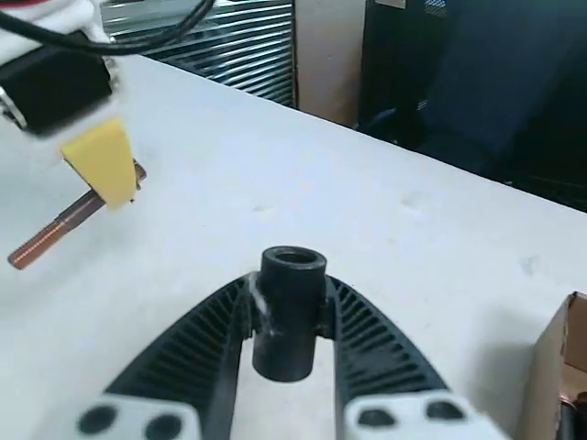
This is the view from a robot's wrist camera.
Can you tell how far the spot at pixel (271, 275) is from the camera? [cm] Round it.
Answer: around 12 cm
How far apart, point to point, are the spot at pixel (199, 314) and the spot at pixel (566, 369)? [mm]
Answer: around 240 mm
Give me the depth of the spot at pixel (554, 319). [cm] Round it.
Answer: around 24 cm
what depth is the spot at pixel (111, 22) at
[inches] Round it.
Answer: around 30 in
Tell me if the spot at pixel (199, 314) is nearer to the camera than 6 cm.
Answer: no
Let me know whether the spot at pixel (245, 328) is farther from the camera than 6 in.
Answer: no
